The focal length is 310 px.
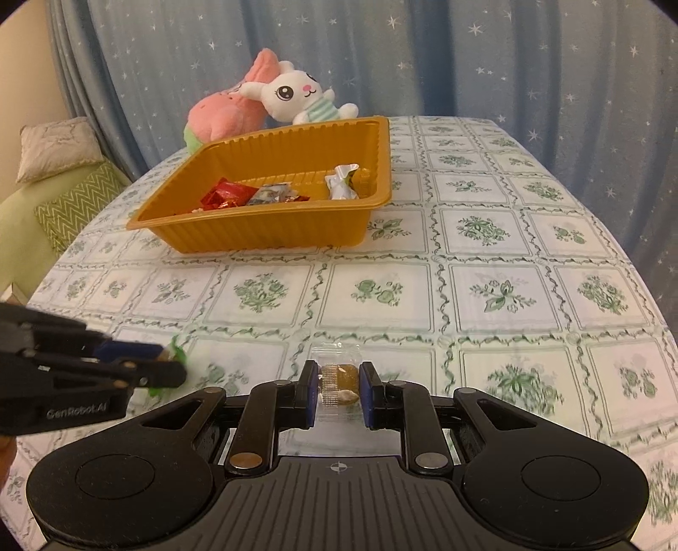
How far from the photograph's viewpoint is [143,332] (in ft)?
0.83

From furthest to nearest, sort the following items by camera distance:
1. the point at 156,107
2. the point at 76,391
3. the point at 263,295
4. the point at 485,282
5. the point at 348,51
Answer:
the point at 156,107
the point at 348,51
the point at 263,295
the point at 485,282
the point at 76,391

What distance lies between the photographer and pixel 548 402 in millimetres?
158

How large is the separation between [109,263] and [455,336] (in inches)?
16.89

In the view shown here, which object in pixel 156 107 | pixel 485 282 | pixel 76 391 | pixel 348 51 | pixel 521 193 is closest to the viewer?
pixel 76 391

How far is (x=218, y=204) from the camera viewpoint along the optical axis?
361mm

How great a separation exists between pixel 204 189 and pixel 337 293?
0.27 meters

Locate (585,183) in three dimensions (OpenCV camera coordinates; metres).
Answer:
(0.625, -0.278, 0.587)

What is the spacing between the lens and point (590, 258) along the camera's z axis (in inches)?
9.32

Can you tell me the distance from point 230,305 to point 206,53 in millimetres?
907

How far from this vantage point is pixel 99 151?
1.01 meters

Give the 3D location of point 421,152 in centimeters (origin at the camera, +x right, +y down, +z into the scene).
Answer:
(12.6, -21.3, 43.7)

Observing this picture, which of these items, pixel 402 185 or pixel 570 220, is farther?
pixel 402 185

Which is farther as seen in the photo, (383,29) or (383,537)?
(383,29)

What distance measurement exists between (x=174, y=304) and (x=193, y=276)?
3.9 cm

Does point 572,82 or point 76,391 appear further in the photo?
point 572,82

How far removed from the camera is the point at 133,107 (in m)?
0.95

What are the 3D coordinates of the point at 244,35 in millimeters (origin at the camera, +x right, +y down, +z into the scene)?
(-273, -745, 662)

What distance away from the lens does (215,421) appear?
76mm

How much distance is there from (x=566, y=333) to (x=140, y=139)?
5.020 feet

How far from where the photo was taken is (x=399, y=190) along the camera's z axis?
356 millimetres

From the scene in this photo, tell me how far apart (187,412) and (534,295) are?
247mm

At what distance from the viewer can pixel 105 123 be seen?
0.98 m
